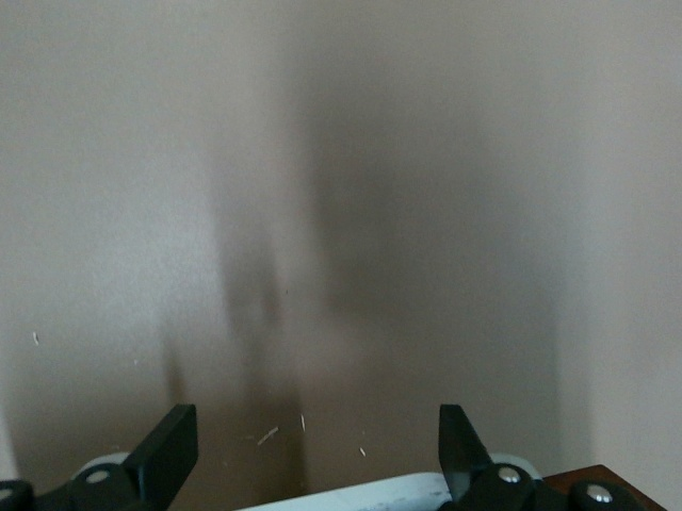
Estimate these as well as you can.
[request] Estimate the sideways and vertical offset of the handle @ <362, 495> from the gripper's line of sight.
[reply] right 1.6 cm, down 1.2 cm
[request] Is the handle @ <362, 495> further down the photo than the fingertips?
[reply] yes
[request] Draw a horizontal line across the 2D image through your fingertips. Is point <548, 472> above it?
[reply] no
